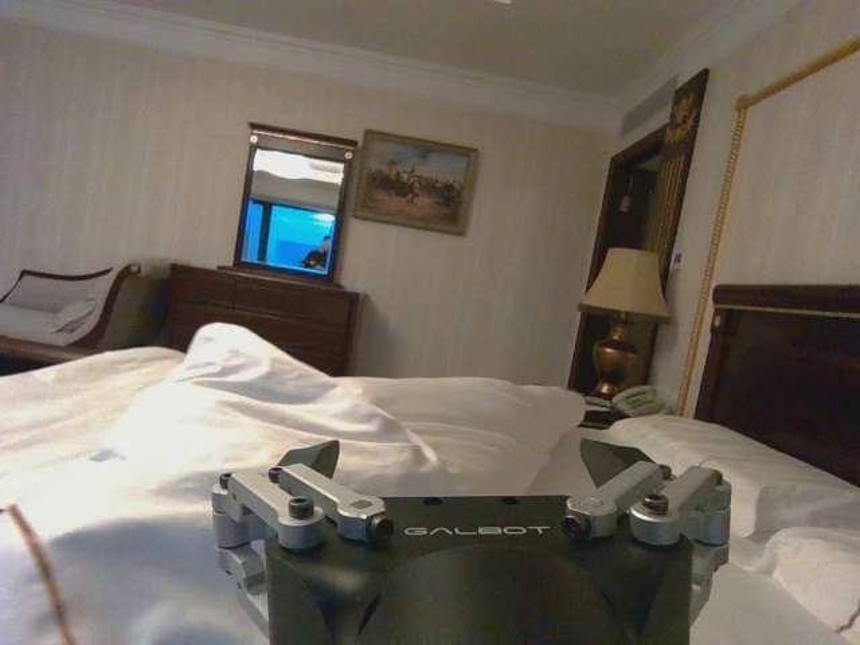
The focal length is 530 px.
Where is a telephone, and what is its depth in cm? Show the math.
Position in the image: (637, 402)
Edges: (612, 401), (661, 401)
Apparent size = 661 − 612 = 49 px
Physical size ≈ 20.1 cm
Depth = focal length × physical size ÷ apparent size = 530 × 20.1 ÷ 49 = 217.4 cm
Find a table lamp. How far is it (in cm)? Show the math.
Position in the image: (625, 289)
Edges: (615, 249), (632, 369)
Apparent size = √((632 − 615)² + (369 − 249)²) = 121 px
Physical size ≈ 57.5 cm
Depth = focal length × physical size ÷ apparent size = 530 × 57.5 ÷ 121 = 251.9 cm
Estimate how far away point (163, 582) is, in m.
0.369
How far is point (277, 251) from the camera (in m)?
3.673
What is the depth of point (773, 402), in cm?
170.6
